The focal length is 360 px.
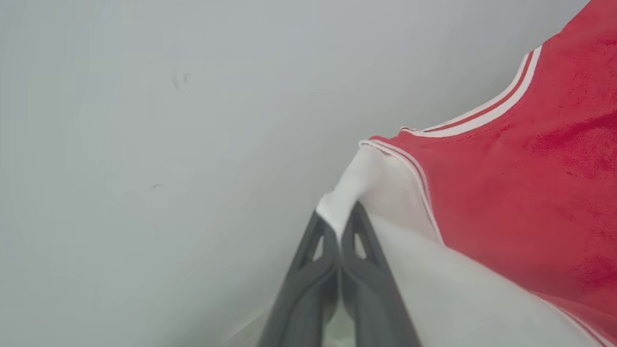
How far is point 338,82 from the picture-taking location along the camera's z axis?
1.613 ft

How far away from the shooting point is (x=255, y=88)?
0.46 meters

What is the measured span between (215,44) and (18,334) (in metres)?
0.51

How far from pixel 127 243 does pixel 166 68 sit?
25.4 cm

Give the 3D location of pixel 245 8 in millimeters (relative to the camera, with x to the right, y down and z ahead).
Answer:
(-69, -182, 412)

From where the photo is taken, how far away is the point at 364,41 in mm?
473

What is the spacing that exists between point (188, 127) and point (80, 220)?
18.4 centimetres

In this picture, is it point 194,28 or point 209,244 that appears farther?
point 209,244

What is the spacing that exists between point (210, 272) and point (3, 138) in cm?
30.8

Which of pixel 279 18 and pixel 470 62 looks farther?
pixel 470 62

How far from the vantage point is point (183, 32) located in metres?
0.41

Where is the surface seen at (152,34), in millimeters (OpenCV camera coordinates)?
(-162, -145, 400)

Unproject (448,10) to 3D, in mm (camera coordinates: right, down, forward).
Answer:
(193, -228, 484)

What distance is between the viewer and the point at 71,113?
1.362 feet

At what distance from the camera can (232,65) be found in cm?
43.9

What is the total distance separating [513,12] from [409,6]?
7.50 inches

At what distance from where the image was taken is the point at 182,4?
15.47 inches

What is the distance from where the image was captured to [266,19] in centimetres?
42.4

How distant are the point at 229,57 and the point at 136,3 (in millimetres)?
102

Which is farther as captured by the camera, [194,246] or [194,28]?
[194,246]

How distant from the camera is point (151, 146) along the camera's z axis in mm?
462
